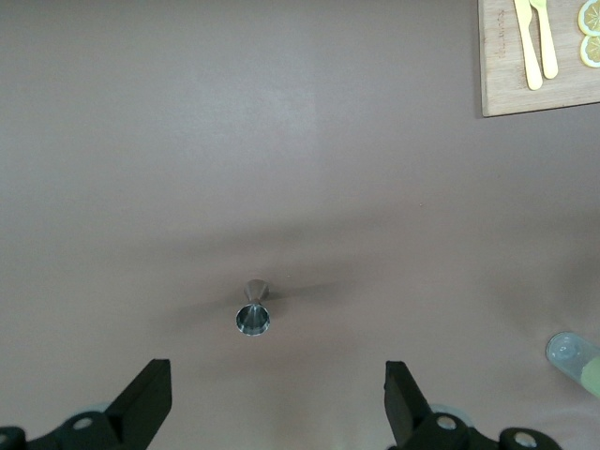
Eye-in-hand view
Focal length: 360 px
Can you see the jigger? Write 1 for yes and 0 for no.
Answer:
1
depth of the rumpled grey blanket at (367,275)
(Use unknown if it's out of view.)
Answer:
unknown
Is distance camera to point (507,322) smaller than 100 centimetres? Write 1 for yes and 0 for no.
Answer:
1
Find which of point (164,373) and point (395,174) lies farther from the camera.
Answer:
point (395,174)
